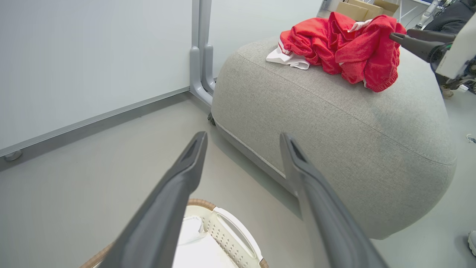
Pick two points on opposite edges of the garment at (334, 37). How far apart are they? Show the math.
Actual size ≈ 21.2 cm
Opposite edges: (296, 25), (398, 59)
Size in pixels = √((398 - 296)² + (59 - 25)²) = 108 px
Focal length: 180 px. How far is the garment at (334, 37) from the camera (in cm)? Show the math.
Distance from the camera = focal length × actual size / size in pixels = 180 × 21.2 / 108 = 35.3 cm
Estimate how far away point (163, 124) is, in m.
0.716
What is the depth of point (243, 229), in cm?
34.5
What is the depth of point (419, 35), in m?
0.279
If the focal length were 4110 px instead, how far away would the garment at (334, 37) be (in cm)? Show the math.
Distance from the camera = focal length × actual size / size in pixels = 4110 × 21.2 / 108 = 806.8 cm
